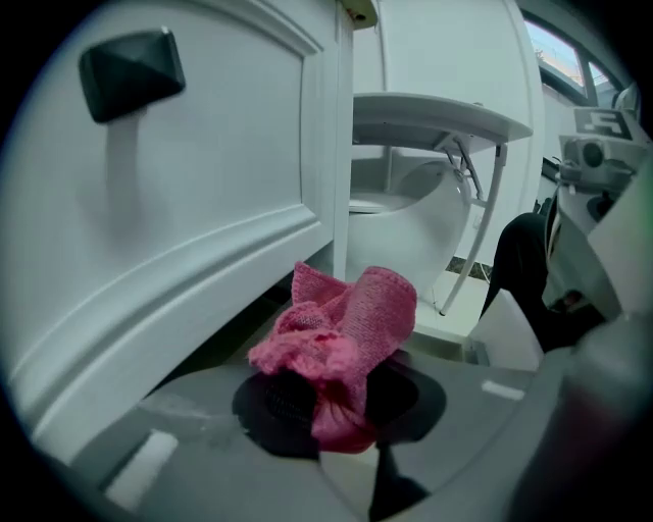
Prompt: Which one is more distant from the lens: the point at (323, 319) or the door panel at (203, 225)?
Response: The point at (323, 319).

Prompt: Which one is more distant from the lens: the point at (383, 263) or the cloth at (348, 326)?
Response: The point at (383, 263).

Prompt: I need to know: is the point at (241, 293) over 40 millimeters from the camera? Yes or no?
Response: Yes.

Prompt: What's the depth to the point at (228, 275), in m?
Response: 0.070 meters.

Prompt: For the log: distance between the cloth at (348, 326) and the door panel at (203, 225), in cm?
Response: 8.2 centimeters.

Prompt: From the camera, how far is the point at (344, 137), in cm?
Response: 13.9 centimeters.

